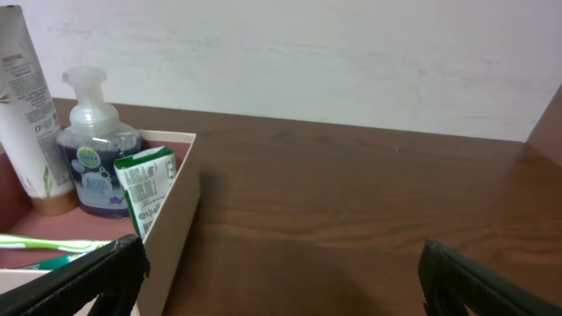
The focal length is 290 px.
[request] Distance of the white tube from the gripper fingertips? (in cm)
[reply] It's 30.1 cm.
